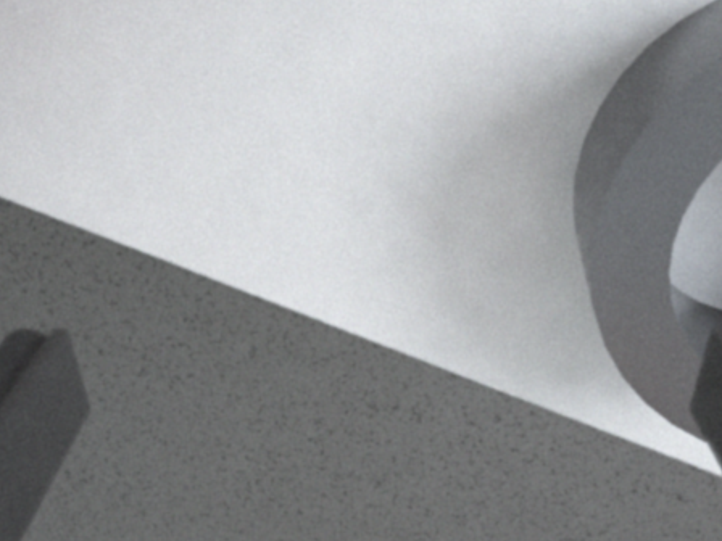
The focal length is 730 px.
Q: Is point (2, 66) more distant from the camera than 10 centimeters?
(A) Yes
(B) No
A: A
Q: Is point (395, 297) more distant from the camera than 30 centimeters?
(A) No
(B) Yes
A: A
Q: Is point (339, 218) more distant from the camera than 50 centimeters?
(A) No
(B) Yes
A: A
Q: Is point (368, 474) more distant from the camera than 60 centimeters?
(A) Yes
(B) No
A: A
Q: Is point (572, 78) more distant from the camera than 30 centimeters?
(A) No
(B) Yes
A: A
